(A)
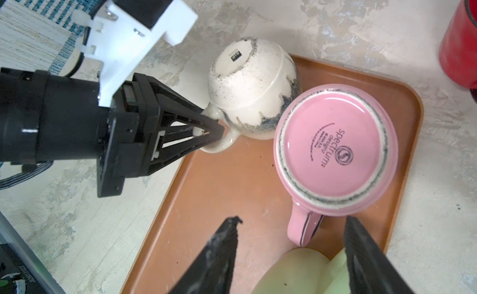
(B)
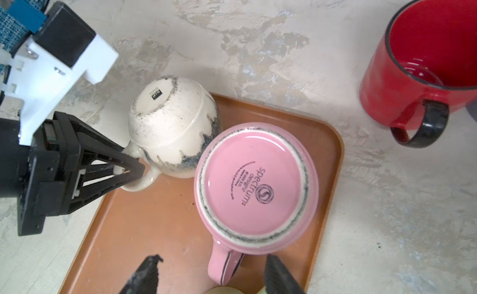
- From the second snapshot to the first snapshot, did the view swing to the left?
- Yes
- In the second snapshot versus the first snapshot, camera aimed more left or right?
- Right
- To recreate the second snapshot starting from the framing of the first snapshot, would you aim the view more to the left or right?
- Right
